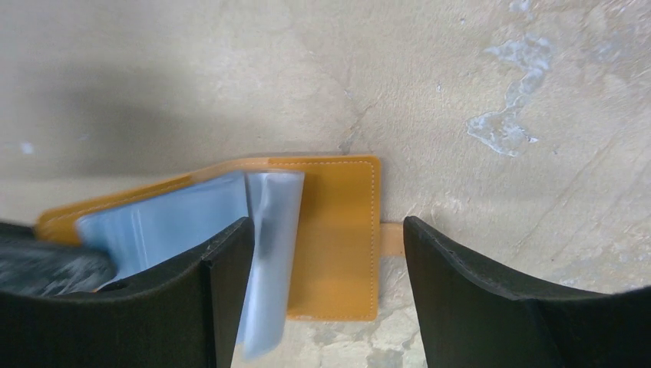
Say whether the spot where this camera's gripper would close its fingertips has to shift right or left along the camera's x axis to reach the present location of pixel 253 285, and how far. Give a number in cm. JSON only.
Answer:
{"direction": "left", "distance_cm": 3.6}

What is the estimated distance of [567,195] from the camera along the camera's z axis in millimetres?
183

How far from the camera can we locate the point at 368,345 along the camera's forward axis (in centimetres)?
22.4

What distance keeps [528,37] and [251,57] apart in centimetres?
13.7

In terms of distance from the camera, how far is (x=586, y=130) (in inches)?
6.74

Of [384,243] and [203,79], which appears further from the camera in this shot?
[384,243]

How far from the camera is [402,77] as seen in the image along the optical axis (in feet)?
0.554

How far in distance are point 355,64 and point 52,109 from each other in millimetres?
172

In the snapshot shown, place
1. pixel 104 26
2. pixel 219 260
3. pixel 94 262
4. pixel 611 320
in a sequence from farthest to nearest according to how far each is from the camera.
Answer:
pixel 104 26 → pixel 94 262 → pixel 219 260 → pixel 611 320

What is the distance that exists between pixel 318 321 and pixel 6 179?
0.213 metres

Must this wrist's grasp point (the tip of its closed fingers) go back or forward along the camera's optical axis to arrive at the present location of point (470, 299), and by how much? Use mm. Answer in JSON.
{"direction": "back", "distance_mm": 71}

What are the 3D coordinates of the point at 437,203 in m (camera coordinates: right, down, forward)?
(0.060, 0.008, 0.189)

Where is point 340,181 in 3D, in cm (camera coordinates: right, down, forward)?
(0.5, -0.5, 18.8)

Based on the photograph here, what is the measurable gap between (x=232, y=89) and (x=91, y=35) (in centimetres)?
7.8

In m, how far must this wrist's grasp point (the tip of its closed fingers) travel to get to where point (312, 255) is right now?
0.061

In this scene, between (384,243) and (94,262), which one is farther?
(384,243)

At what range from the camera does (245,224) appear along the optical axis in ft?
0.440

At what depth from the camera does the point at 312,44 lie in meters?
0.167

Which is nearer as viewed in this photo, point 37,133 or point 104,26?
point 104,26

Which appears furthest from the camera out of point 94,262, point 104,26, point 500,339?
point 104,26

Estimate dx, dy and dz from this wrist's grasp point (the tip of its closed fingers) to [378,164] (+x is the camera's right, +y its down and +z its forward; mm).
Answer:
(27, -29, 34)

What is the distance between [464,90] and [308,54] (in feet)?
0.267

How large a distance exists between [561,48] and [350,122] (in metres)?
0.108

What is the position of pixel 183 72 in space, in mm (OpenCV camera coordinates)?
(-78, -62, 175)

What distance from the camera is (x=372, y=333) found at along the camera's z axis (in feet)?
0.725

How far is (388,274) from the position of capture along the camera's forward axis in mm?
206

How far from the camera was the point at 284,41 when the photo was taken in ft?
0.548
